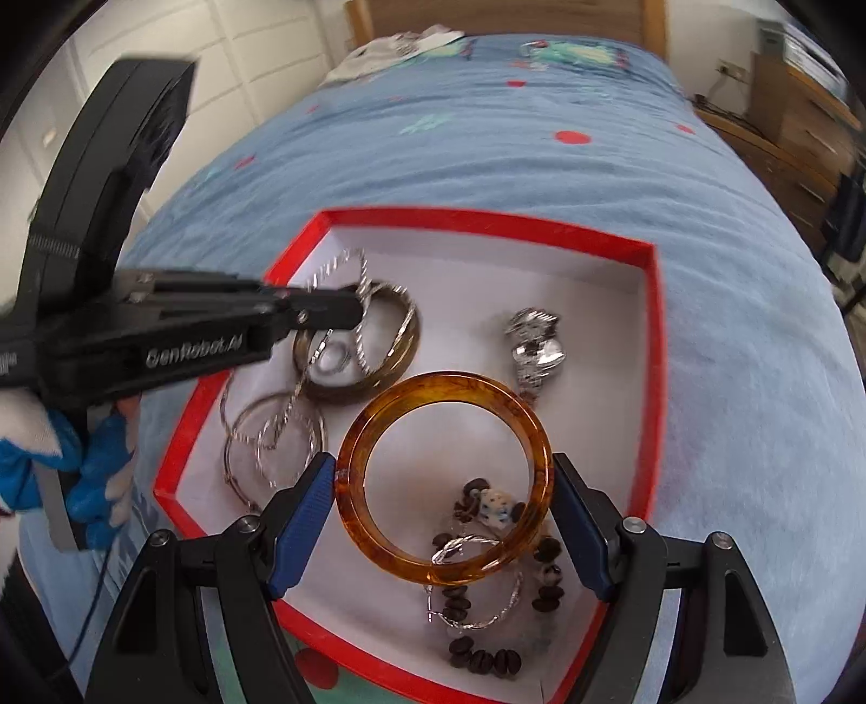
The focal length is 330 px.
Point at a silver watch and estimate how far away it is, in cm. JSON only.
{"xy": [533, 344], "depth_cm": 14.7}
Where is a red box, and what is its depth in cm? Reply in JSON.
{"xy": [652, 346], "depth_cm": 11.4}
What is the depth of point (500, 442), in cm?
13.7
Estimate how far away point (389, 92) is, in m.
0.56
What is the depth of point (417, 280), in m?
0.19
